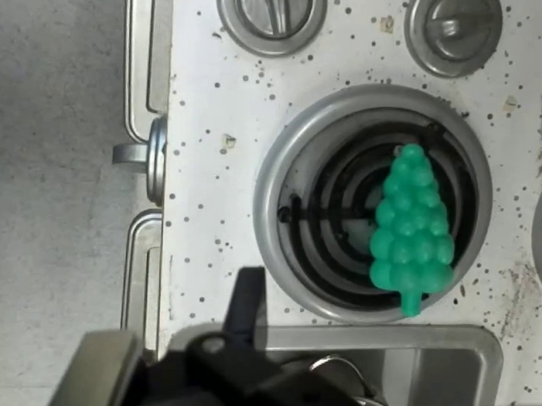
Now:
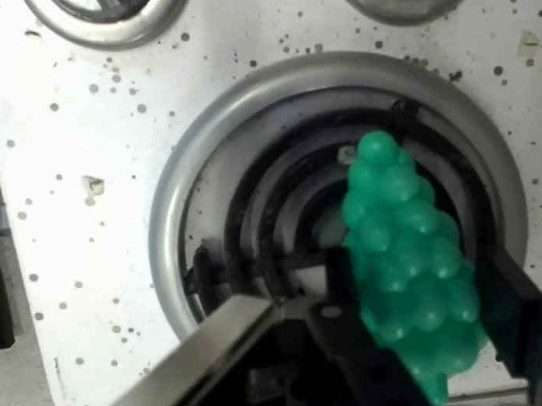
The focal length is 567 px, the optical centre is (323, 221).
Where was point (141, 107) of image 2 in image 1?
[272, 96]
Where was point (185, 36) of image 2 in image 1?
[310, 57]
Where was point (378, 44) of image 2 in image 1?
[424, 86]
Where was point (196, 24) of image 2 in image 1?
[319, 51]
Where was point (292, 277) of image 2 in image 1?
[344, 224]
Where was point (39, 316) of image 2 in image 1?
[168, 223]
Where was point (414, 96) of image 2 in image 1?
[441, 122]
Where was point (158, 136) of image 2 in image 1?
[278, 117]
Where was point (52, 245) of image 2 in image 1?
[191, 176]
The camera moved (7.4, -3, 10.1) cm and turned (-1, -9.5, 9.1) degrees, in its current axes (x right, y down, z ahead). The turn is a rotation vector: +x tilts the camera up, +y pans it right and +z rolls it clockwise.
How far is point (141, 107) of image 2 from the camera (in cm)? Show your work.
Match in image 1: (272, 96)
Lens distortion: small
With the camera's turn undone = (272, 96) rotated by (1, 9.5, -9.1) degrees = (346, 88)
Parallax in x = 346 - 141 = 205 px
Pixels from centre = 346 - 323 = 23 px
Depth = (focal length * move right - pixels from centre * move ahead) / parallax = (567 * 7.4 - 23 * 10.1) / 205 = (4195.8 - 232.3) / 205 = 3963.5 / 205 = 19.3 cm
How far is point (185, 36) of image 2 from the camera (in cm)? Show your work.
Match in image 1: (310, 57)
Lens distortion: small
With the camera's turn undone = (310, 57) rotated by (1, 9.5, -9.1) degrees = (377, 42)
Parallax in x = 377 - 185 = 192 px
Pixels from centre = 377 - 323 = 54 px
Depth = (focal length * move right - pixels from centre * move ahead) / parallax = (567 * 7.4 - 54 * 10.1) / 192 = (4195.8 - 545.4) / 192 = 3650.4 / 192 = 19.0 cm
